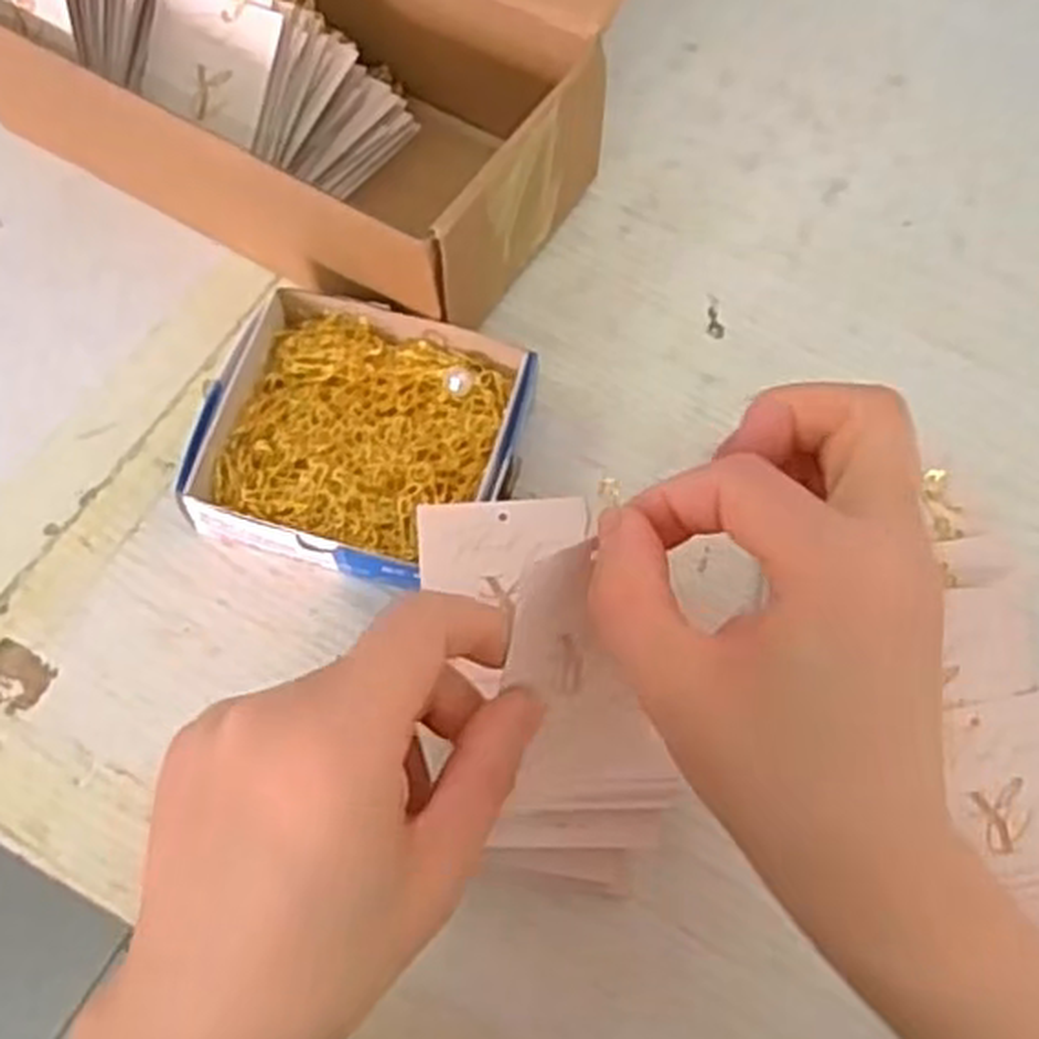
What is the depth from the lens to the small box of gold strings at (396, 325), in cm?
40.9
